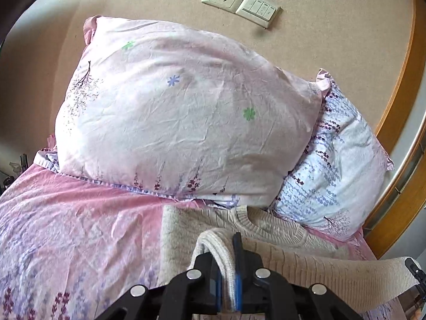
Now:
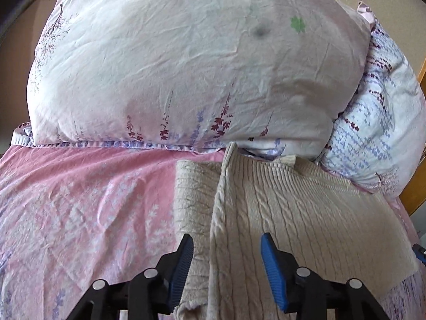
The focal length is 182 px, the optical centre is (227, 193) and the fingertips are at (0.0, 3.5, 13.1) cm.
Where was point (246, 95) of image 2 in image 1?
[210, 166]
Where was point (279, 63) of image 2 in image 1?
[233, 145]
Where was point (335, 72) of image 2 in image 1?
[278, 144]
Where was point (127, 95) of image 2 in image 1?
[137, 160]
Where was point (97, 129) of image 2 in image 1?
[113, 176]
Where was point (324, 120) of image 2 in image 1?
[271, 179]
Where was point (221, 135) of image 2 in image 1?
[193, 190]
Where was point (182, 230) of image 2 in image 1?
[164, 245]
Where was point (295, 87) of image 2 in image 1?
[243, 159]
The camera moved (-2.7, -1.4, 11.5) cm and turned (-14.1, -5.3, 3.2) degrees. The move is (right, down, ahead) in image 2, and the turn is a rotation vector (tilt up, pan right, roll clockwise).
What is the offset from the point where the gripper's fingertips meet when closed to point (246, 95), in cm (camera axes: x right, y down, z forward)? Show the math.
Match in image 1: (210, 166)
Lens distortion: too large to triangulate
Depth by eye ≈ 17.2 cm
Right of the camera ≈ 2.0 cm
Down from the camera ≈ -10.4 cm
From the fingertips = (right, down, depth) - fingertips = (2.0, -10.4, 17.2) - (0.0, 3.5, 13.1) = (2.0, -13.9, 4.1) cm
Between the fingers? no
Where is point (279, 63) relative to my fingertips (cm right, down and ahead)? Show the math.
Match in image 1: (233, 145)
Lens distortion: too large to triangulate
Depth by eye ≈ 15.0 cm
Right of the camera ≈ 5.5 cm
Down from the camera ≈ -13.7 cm
From the fingertips = (right, down, depth) - fingertips = (5.5, -13.7, 15.0) - (0.0, 3.5, 13.1) = (5.5, -17.2, 1.9) cm
Between the fingers? no
